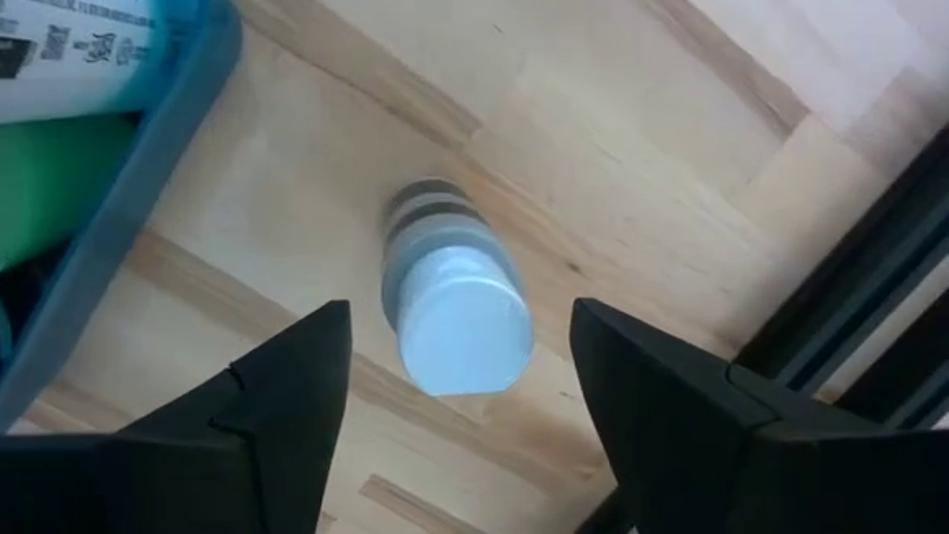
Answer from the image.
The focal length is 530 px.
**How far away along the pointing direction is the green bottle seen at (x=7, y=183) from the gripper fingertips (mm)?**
16 mm

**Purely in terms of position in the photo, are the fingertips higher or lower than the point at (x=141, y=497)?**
higher

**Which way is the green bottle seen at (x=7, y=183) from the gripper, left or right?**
left

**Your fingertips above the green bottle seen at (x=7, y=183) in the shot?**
no

